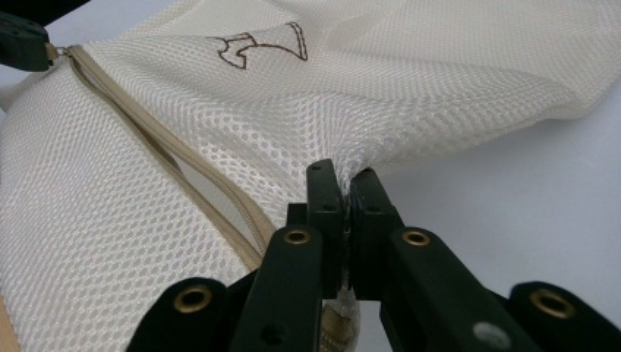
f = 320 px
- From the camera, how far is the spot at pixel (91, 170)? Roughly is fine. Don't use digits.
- one hundred sixty-two millimetres
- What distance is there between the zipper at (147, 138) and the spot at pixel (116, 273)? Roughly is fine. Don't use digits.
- seventy-three millimetres
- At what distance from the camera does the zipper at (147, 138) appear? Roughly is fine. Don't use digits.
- one hundred sixty-three millimetres
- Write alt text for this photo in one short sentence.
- A black gripper pinches a white mesh bag with a beige zipper on a pale surface.
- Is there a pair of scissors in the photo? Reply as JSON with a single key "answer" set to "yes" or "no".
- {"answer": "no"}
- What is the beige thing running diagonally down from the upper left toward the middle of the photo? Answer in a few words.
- A zipper
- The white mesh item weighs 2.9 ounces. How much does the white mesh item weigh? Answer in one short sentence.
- The white mesh item weighs 2.9 ounces.
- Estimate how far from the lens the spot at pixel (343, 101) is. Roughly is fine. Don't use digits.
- one hundred forty-seven millimetres
